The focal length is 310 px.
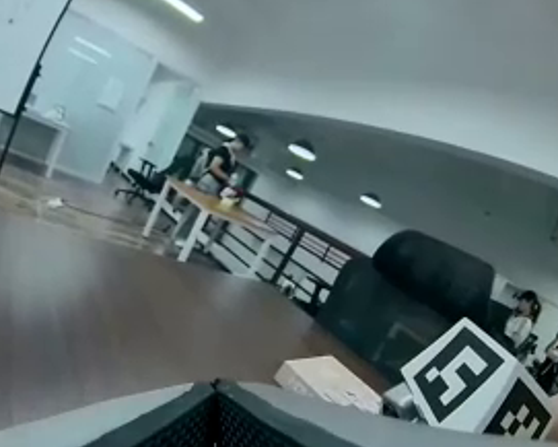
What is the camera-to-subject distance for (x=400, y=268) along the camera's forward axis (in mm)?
903

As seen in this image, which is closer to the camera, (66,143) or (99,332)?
(99,332)

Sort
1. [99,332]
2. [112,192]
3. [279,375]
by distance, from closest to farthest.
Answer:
[99,332], [279,375], [112,192]

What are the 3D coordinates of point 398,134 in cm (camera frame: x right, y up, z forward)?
(110.5, 79.8, 282.1)

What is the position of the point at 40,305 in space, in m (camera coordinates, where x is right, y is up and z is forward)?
(-0.296, -0.107, 0.309)

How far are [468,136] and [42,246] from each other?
9.311 feet

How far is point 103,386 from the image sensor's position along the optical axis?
0.267m

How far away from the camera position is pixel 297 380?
46.8 cm

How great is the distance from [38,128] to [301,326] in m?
4.563

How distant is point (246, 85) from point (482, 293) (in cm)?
438.5

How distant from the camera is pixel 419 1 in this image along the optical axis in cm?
279.3

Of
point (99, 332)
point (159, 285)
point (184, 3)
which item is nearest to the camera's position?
point (99, 332)

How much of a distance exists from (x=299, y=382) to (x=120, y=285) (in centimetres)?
34.2

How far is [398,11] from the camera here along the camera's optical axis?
2.947 meters

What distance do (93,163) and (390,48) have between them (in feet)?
14.050

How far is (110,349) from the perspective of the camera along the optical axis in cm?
32.6

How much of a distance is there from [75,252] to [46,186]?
10.862 feet

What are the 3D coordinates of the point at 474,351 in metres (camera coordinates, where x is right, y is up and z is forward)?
(0.121, -0.075, 0.174)

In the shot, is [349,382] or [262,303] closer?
[349,382]

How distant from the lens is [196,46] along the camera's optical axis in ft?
15.216

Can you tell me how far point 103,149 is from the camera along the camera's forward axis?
424.5 centimetres

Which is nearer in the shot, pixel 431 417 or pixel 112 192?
pixel 431 417

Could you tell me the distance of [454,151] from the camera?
252.4 centimetres
